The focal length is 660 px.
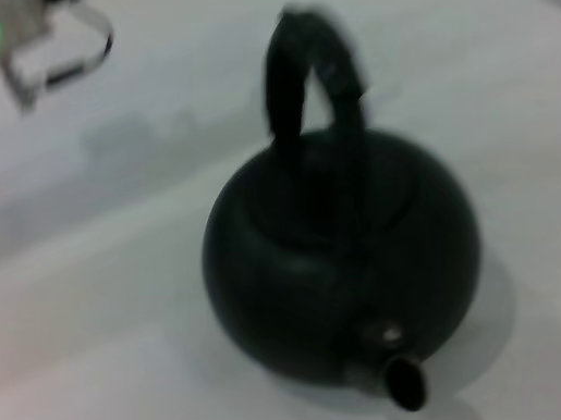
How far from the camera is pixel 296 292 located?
25.7cm

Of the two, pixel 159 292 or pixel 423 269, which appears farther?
pixel 159 292

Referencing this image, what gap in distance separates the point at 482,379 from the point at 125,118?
31.5 centimetres

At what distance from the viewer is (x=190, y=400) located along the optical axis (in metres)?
0.310

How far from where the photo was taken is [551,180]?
0.366 m

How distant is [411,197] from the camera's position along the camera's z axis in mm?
263

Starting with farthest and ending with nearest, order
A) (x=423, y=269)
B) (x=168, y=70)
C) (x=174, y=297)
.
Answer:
(x=168, y=70), (x=174, y=297), (x=423, y=269)

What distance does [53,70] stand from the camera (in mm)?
558

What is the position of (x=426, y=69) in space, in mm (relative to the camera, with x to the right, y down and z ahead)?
(101, -98, 459)

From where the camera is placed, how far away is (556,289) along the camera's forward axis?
316 mm

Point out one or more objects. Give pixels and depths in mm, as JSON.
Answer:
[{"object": "teapot", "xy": [339, 279], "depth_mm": 252}, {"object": "spout", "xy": [398, 379], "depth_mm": 231}]

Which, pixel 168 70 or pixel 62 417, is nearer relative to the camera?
pixel 62 417

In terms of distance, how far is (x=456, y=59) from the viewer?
0.462m

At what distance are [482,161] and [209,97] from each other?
20.4 centimetres

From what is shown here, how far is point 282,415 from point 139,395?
71mm

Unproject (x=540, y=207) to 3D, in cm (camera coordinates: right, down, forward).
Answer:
(13.9, -0.1, 35.3)

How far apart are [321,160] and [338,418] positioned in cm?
11.4

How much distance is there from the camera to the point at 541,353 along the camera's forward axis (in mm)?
294
